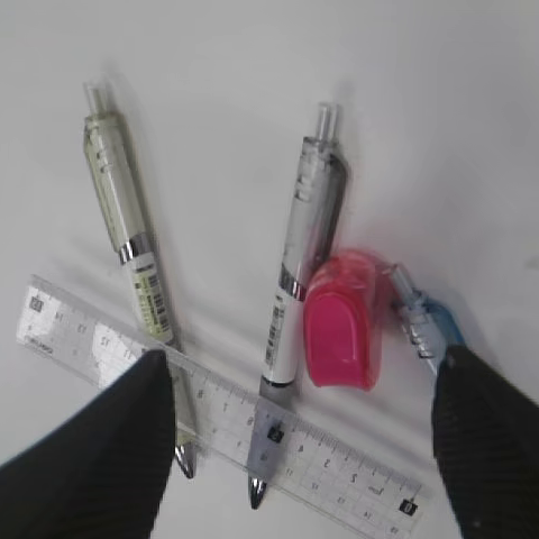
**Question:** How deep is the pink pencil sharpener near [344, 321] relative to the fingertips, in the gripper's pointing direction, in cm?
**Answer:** 2.8 cm

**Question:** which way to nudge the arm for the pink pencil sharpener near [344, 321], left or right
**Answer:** right

